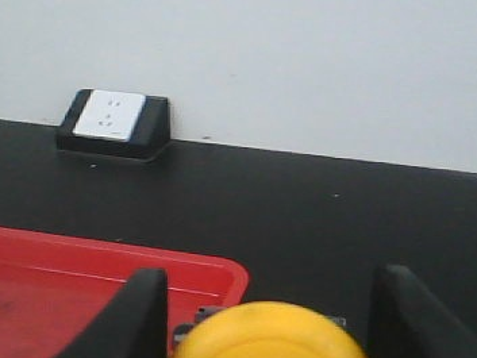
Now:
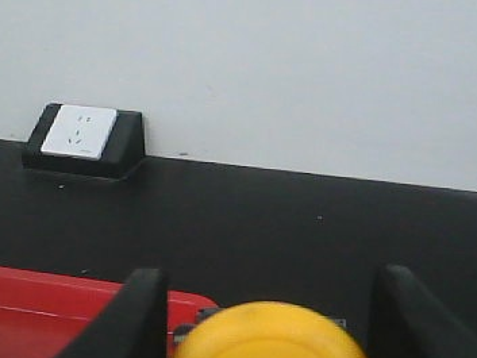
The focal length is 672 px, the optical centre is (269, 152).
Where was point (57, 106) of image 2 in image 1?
[88, 91]
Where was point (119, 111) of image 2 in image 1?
[147, 96]
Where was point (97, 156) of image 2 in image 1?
[127, 138]
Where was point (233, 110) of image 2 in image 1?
[254, 96]
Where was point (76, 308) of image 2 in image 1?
[113, 271]
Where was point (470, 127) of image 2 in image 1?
out of view
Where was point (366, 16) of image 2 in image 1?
[383, 7]
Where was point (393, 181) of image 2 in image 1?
[407, 165]
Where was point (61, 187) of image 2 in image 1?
[93, 166]
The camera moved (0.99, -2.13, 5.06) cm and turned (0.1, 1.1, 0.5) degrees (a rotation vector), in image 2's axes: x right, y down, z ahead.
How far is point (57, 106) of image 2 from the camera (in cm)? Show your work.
Same point in image 1: (88, 91)
Lens distortion: small
Corrected for the turn = (88, 91) rotated by (-0.1, -1.1, -0.5) degrees = (74, 94)
Disparity in x = 74 - 57 = 17 px
Pixels from centre = 74 - 269 = -195 px
Depth = (focal length * move right - pixels from centre * move ahead) / disparity = (672 * 0.99 - (-195) * 5.06) / 17 = (665.28 - (-986.7)) / 17 = 1651.98 / 17 = 97.2 cm
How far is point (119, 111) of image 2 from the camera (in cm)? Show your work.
Same point in image 1: (147, 96)
Lens distortion: small
Corrected for the turn = (147, 96) rotated by (-0.1, -1.1, -0.5) degrees = (133, 98)
Disparity in x = 133 - 119 = 14 px
Pixels from centre = 133 - 269 = -136 px
Depth = (focal length * move right - pixels from centre * move ahead) / disparity = (672 * 0.99 - (-136) * 5.06) / 14 = (665.28 - (-688.16)) / 14 = 1353.44 / 14 = 96.7 cm
